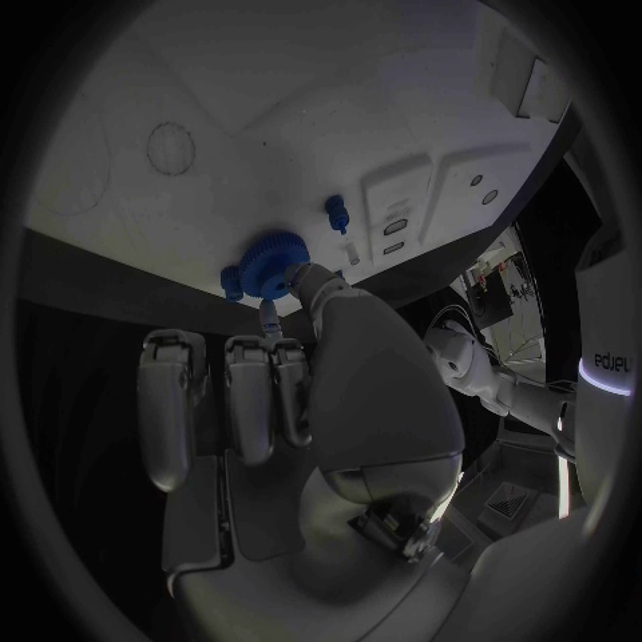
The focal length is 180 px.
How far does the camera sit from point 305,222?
0.128m

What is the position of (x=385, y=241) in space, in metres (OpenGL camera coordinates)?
(0.070, 0.064, -0.169)

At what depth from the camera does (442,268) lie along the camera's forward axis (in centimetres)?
34.1

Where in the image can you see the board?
(202, 109)

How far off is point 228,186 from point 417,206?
144 mm

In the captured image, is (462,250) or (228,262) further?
(462,250)

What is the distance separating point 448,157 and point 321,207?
0.336 feet

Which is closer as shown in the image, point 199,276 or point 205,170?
point 205,170

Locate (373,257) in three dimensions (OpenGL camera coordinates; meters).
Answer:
(0.064, 0.057, -0.194)

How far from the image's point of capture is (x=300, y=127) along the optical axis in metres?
0.066

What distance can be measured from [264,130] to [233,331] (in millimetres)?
296

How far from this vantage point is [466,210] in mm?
145

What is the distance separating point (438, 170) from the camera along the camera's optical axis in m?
0.100

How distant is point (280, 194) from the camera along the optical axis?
9.9 cm

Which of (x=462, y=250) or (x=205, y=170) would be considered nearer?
(x=205, y=170)

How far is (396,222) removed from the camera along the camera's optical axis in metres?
0.142

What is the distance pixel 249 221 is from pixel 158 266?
0.081 meters

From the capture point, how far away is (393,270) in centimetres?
27.7
